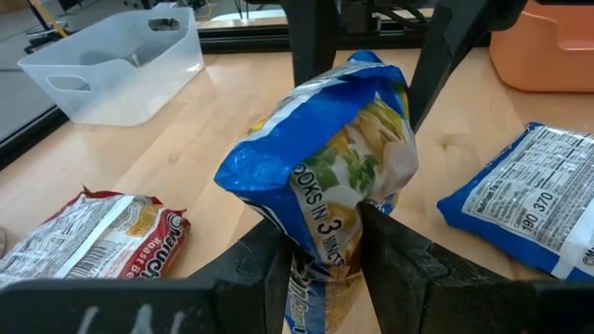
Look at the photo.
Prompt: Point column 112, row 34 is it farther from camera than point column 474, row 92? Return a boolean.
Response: True

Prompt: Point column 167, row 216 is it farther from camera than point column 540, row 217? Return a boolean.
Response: True

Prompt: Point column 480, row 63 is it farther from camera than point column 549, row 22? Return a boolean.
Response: True

